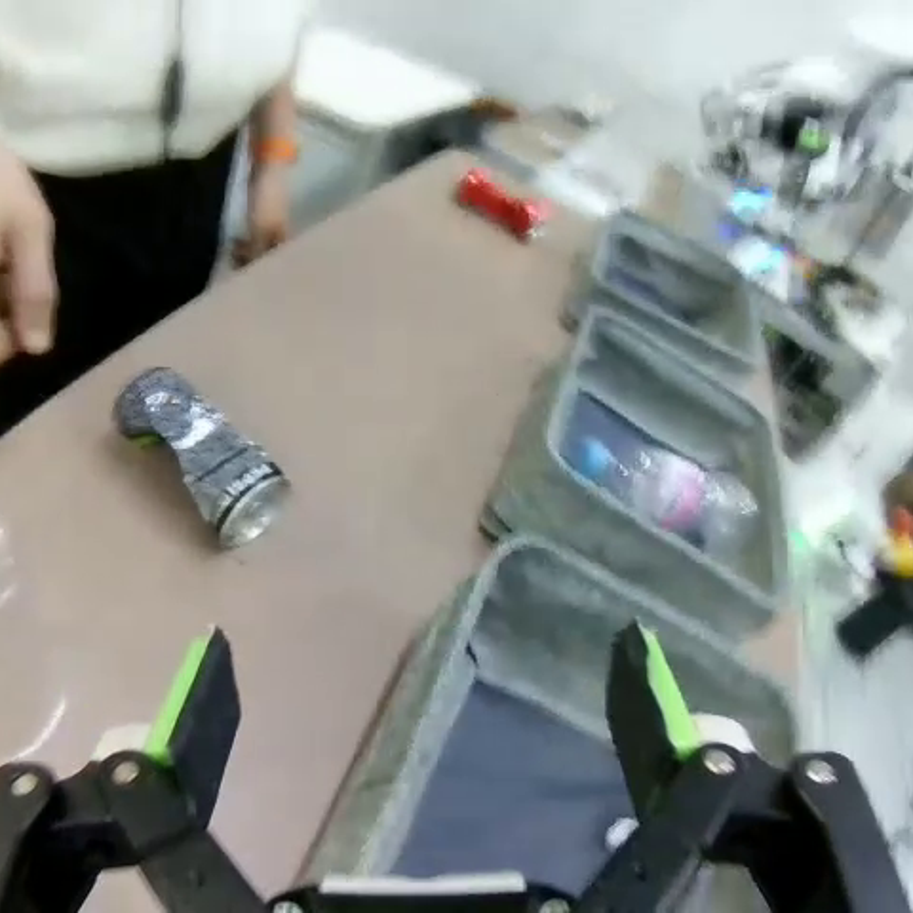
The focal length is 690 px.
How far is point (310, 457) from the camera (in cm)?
46.6
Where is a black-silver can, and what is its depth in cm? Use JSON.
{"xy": [234, 484], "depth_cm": 36.7}
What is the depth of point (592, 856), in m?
0.322
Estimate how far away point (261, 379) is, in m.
0.502
